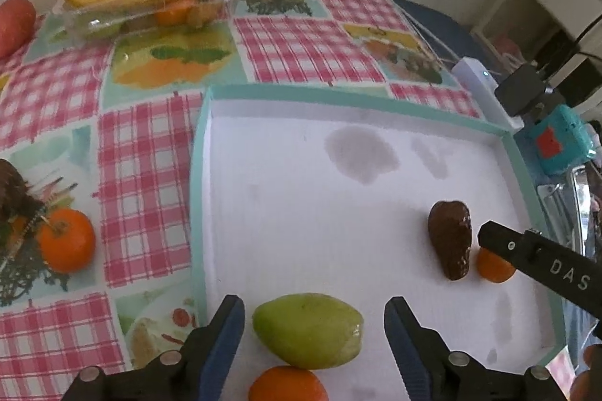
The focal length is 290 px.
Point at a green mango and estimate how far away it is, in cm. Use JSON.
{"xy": [310, 330], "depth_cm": 12.6}
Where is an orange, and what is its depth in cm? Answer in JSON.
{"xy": [286, 399], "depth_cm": 11.7}
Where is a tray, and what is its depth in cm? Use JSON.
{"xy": [315, 187], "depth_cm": 19.2}
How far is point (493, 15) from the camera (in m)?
0.404
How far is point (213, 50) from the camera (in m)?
0.212
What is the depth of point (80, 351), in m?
0.118
